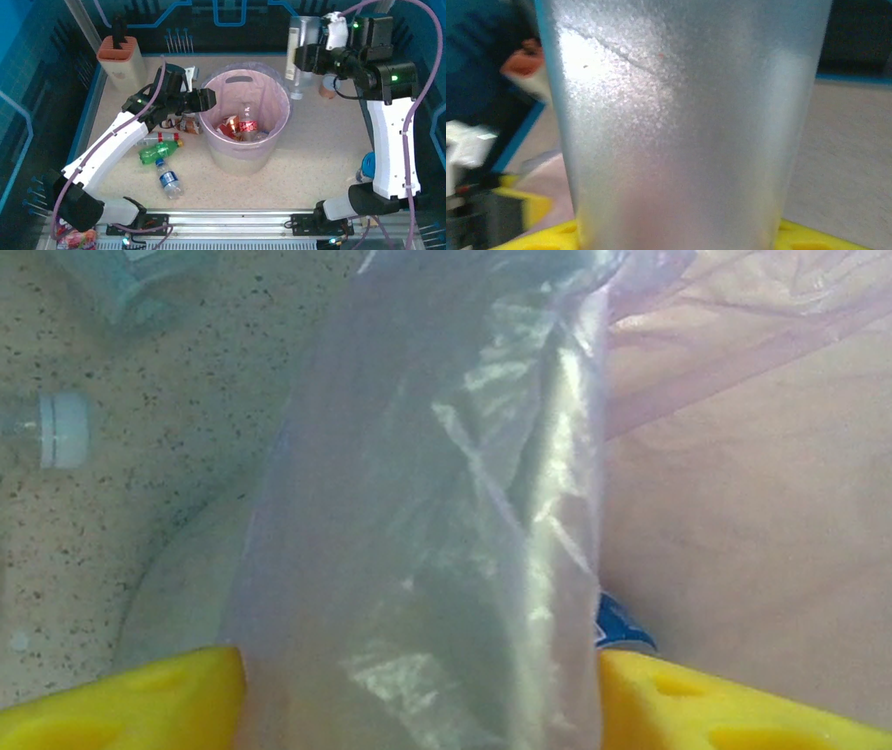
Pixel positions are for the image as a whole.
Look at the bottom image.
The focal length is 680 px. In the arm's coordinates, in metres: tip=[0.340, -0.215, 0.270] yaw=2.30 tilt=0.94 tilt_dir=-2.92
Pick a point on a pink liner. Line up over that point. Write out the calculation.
Pink liner: at (441, 456)
Where the gripper would land: (96, 663)
Error right in the picture ≈ -0.017 m (measured parallel to the ground, though from here the point appears right of the landing spot)
Error up in the picture ≈ 0.023 m
Picture right, in the arm's axes = (cos(yaw), sin(yaw)) = (cos(2.30), sin(2.30)) = (-0.666, 0.746)
Picture up, in the arm's axes = (-sin(yaw), cos(yaw)) = (-0.746, -0.666)
Move = error right × picture right + error up × picture up = -0.017 × (-0.666, 0.746) + 0.023 × (-0.746, -0.666) = (-0.006, -0.028) m
New position = tip + move = (0.340, -0.215) + (-0.006, -0.028) = (0.334, -0.243) m
Length of the move = √((-0.006)² + (-0.028)²) = 0.029 m
Already lined up (within 0.02 m)? 0.029 ≥ 0.02, so no
